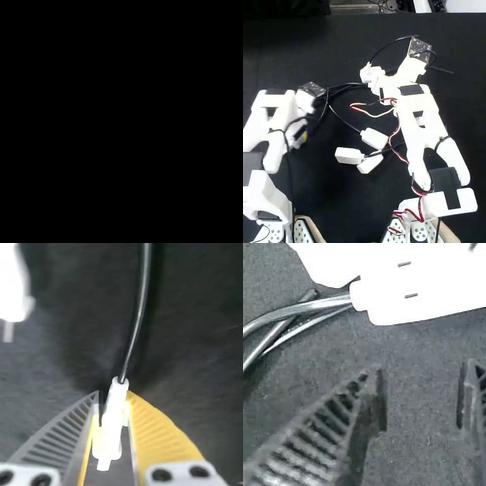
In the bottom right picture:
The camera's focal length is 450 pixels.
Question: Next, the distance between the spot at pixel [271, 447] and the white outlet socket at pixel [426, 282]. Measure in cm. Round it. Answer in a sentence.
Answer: The direct distance between the spot at pixel [271, 447] and the white outlet socket at pixel [426, 282] works out to 8cm.

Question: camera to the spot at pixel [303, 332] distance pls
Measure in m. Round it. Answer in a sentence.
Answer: Measured from the camera, the spot at pixel [303, 332] is 0.20m away.

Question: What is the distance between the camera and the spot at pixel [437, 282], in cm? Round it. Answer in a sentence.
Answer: In this image, the depth of the spot at pixel [437, 282] is roughly 15cm.

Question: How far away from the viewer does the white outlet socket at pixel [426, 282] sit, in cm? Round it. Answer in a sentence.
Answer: The z-distance from the camera to the white outlet socket at pixel [426, 282] is 16cm.

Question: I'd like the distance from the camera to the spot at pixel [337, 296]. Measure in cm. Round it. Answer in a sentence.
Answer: Along the camera's viewing axis, the spot at pixel [337, 296] is 19cm out.

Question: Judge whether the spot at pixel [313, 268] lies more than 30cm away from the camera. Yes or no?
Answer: No.

